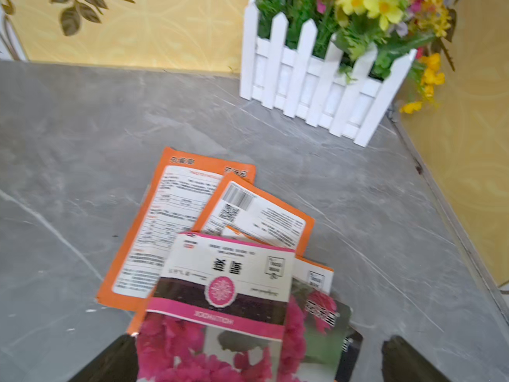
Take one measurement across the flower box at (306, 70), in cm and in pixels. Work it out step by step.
True size: about 20.0 cm
Opposite edges: (242, 49), (392, 99)
Size in pixels = sqrt((392 - 242)^2 + (99 - 49)^2) = 158 px
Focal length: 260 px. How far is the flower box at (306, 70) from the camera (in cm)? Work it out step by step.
Distance = focal length * true size / size in pixels = 260 * 20.0 / 158 = 32.9 cm
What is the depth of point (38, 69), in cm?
38.0
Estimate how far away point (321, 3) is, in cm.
27.4
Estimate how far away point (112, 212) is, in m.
0.268
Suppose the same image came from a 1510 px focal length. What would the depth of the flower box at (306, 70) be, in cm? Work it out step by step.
Distance = focal length * true size / size in pixels = 1510 * 20.0 / 158 = 191.1 cm
